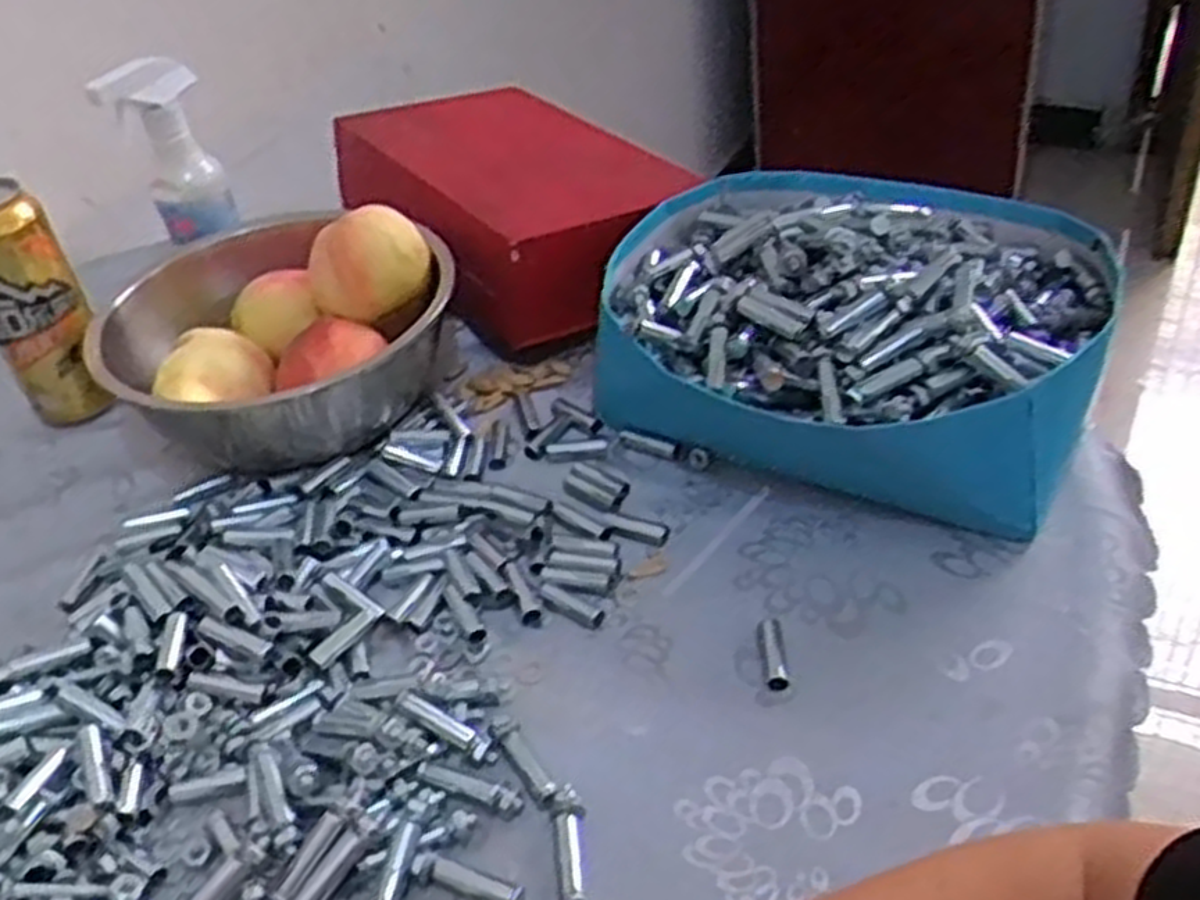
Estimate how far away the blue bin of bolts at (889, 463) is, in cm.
68.0
